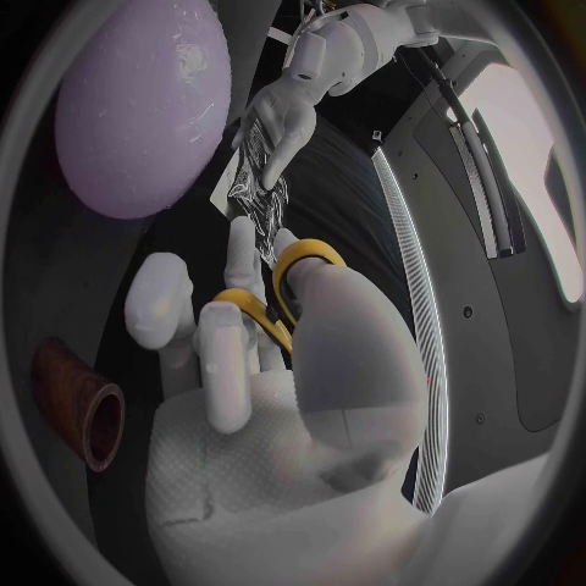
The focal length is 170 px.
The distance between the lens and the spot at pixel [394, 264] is 132 centimetres.
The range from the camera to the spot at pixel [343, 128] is 195 centimetres.
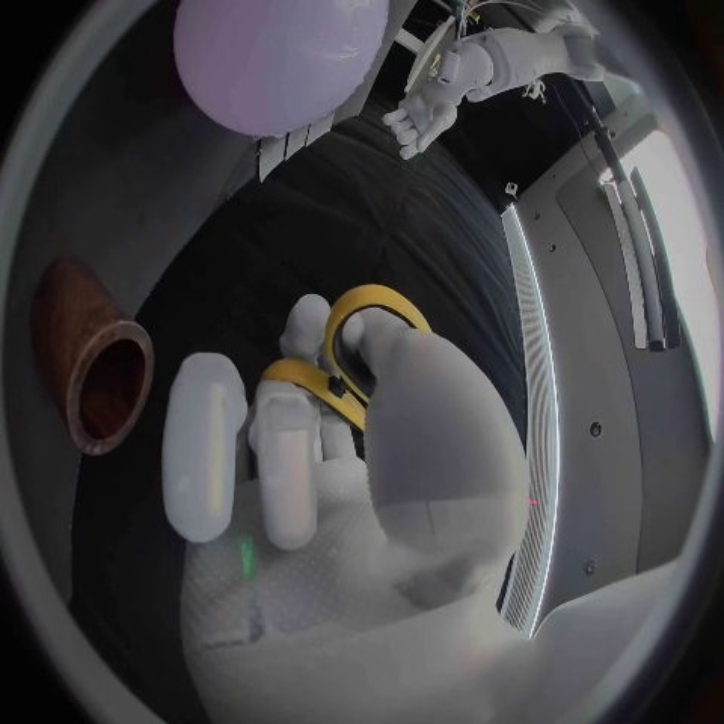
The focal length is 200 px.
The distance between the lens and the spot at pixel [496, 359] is 107 centimetres.
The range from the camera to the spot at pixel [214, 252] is 51 centimetres.
